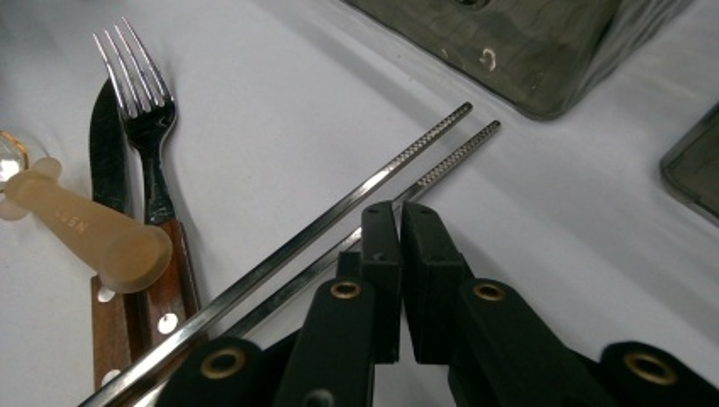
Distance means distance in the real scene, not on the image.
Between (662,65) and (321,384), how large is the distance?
0.166 meters

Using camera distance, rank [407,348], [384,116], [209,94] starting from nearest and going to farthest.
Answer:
[407,348] < [384,116] < [209,94]

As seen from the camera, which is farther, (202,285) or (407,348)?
(202,285)

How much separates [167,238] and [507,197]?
0.109 m

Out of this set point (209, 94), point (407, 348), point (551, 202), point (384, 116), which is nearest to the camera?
point (407, 348)

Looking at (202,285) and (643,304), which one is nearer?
(643,304)

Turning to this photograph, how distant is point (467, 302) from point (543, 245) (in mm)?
62

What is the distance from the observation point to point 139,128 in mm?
157

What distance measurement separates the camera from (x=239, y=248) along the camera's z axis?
0.414ft

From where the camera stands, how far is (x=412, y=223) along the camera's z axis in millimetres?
83

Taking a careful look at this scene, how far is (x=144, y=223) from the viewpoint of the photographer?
131mm

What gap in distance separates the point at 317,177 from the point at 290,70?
0.198 ft

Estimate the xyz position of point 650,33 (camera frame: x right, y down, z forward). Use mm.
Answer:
(109, -64, 137)

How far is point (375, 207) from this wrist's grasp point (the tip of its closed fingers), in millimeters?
20

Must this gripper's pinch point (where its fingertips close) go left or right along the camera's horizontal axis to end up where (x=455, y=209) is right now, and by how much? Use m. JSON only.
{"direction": "right", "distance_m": 0.023}

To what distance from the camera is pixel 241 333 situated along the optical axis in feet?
0.305

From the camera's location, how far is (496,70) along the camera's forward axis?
5.15 inches

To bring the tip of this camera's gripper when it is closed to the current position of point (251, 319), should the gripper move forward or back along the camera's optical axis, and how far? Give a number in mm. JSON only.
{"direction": "back", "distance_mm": 20}

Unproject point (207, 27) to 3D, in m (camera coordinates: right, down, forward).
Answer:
(-0.079, -0.091, 0.191)

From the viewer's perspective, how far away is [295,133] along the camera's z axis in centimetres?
14.7

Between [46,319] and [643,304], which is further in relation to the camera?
[46,319]

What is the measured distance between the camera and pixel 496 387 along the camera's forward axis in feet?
0.163

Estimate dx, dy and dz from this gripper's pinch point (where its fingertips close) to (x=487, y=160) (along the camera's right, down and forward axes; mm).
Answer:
(36, -22, 16)

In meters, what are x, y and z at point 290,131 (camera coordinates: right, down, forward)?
(-0.027, -0.029, 0.148)

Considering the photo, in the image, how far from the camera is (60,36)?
209 mm

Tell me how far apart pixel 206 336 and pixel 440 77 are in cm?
12.5

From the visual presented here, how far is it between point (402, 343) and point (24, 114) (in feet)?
0.692
